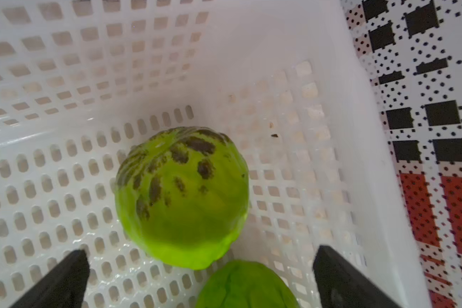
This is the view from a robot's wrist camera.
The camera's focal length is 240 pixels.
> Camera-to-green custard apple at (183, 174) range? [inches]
From where the picture was taken, the green custard apple at (183, 174) is about 4.3 in away.
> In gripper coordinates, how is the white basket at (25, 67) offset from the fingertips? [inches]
The fingertips will meet the white basket at (25, 67) after a gripper-frame move of 3.2 in to the left, 2.5 in up and 2.0 in forward.
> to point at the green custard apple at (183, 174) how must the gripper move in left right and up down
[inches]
Depth aside, aligning with the green custard apple at (183, 174) needs a move of 0.3 in to the left and 0.9 in up.
